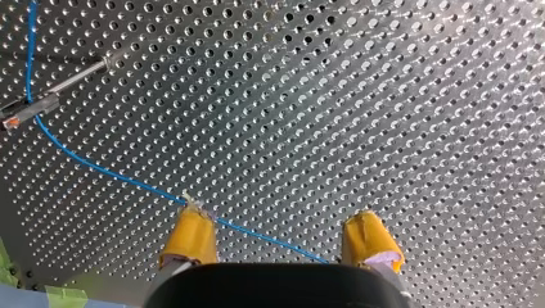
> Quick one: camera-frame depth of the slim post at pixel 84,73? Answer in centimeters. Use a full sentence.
From the lens, the slim post at pixel 84,73 is about 38.2 cm away.
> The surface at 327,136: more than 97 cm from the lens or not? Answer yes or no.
No
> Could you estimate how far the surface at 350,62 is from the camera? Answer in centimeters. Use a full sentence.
Looking through the camera, the surface at 350,62 is about 38.0 cm away.
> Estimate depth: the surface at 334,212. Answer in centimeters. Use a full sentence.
Seen from the camera, the surface at 334,212 lies at a depth of 46.7 cm.
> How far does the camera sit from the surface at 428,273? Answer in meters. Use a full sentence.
The camera is separated from the surface at 428,273 by 0.492 m.
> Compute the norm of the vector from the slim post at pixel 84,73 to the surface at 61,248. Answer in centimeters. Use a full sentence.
The surface at 61,248 lies at a distance from the slim post at pixel 84,73 of about 30.6 cm.
